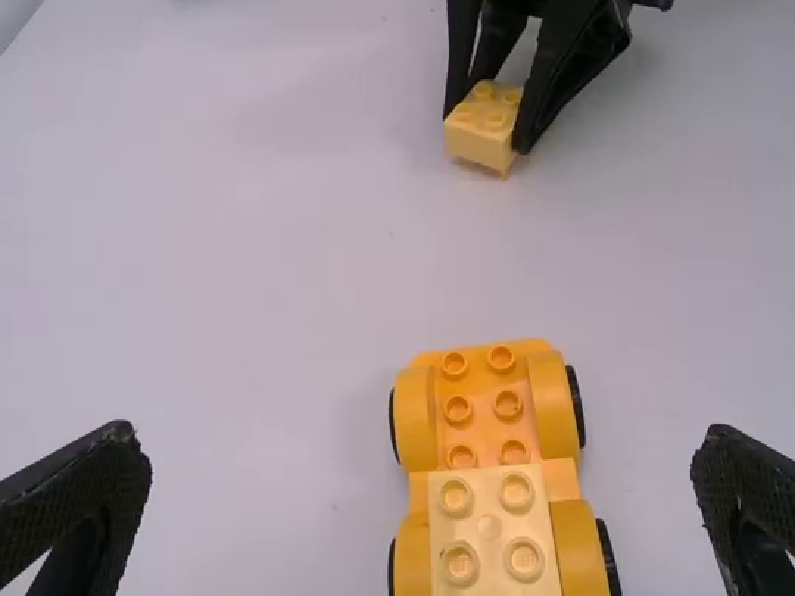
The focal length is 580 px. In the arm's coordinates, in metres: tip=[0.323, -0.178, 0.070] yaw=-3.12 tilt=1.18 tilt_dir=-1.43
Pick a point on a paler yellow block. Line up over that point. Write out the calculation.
Paler yellow block: pixel (490, 527)
Where the gripper would land: (494, 550)
Gap right in the picture ≈ -0.001 m
Gap up in the picture ≈ 0.006 m
Picture right, in the arm's axes = (cos(yaw), sin(yaw)) = (cos(-3.12), sin(-3.12)) = (-1.000, -0.022)
Picture up, in the arm's axes = (-sin(yaw), cos(yaw)) = (0.022, -1.000)
Move = gap right · picture right + gap up · picture up = -0.001 · (-1.000, -0.022) + 0.006 · (0.022, -1.000) = (0.001, -0.006) m
New position = tip + move = (0.323, -0.178) + (0.001, -0.006) = (0.324, -0.184) m
Length of the move = √(0.001² + (-0.006)²) = 0.006 m
Lined up to begin with (within 0.02 m)? 0.006 < 0.02, so yes
